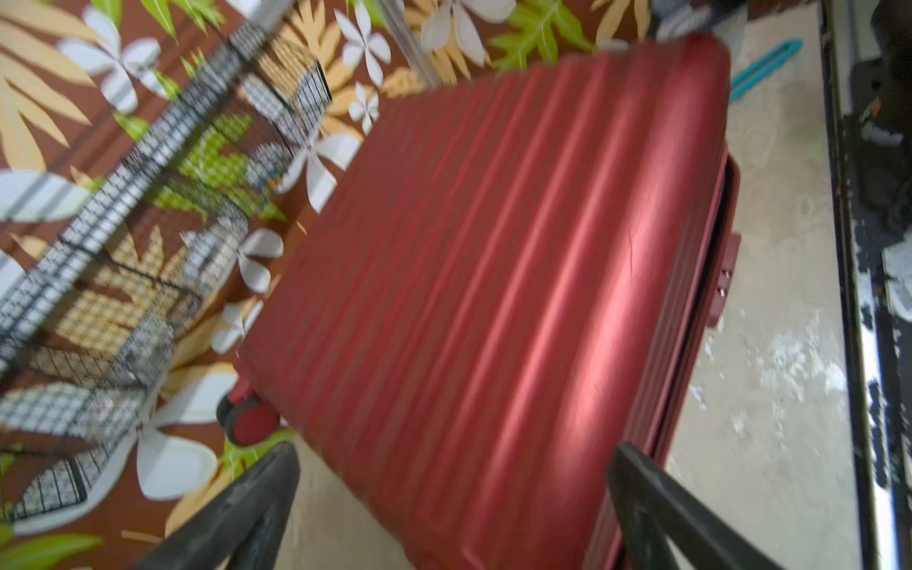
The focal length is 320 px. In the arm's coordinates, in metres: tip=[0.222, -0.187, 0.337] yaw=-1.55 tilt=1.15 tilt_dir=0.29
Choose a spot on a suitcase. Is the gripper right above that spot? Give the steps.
Suitcase: pixel (473, 339)
Where the gripper would land: (553, 487)
Error right in the image ~ -0.033 m
Error up in the image ~ 0.080 m
Image right, in the arm's axes = (cos(yaw), sin(yaw)) = (cos(-1.55), sin(-1.55)) = (0.021, -1.000)
Image up, in the arm's axes = (-sin(yaw), cos(yaw)) = (1.000, 0.021)
Move = error right * image right + error up * image up = -0.033 * (0.021, -1.000) + 0.080 * (1.000, 0.021) = (0.079, 0.035) m
New position = tip + move = (0.222, -0.187) + (0.079, 0.035) = (0.301, -0.152) m
Length of the move = sqrt(0.079**2 + 0.035**2) = 0.086 m
Lined up (within 0.02 m)? 0.086 >= 0.02, so no
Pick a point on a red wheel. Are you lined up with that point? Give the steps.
Red wheel: pixel (251, 418)
Where the gripper would land: (553, 487)
Error right in the image ~ -0.320 m
Error up in the image ~ 0.072 m
Image right, in the arm's axes = (cos(yaw), sin(yaw)) = (cos(-1.55), sin(-1.55)) = (0.021, -1.000)
Image up, in the arm's axes = (-sin(yaw), cos(yaw)) = (1.000, 0.021)
Move = error right * image right + error up * image up = -0.320 * (0.021, -1.000) + 0.072 * (1.000, 0.021) = (0.065, 0.322) m
New position = tip + move = (0.222, -0.187) + (0.065, 0.322) = (0.287, 0.135) m
Length of the move = sqrt(0.065**2 + 0.322**2) = 0.328 m
Lined up (within 0.02 m)? 0.328 >= 0.02, so no
